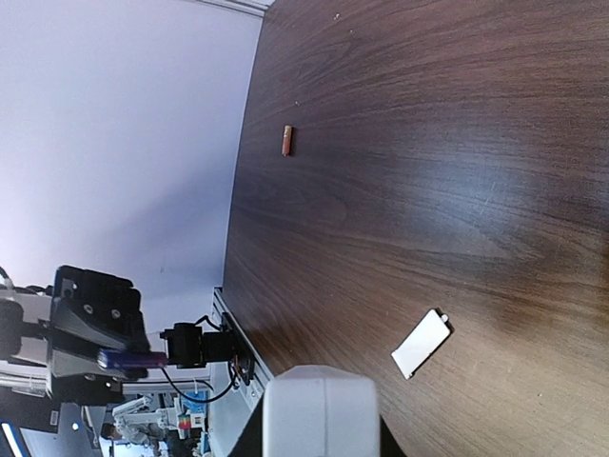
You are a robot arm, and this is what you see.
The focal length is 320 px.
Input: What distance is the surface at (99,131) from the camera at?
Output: 59.4 centimetres
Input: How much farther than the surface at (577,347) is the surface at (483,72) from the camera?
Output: 6.4 centimetres
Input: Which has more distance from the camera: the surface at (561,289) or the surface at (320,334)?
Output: the surface at (320,334)
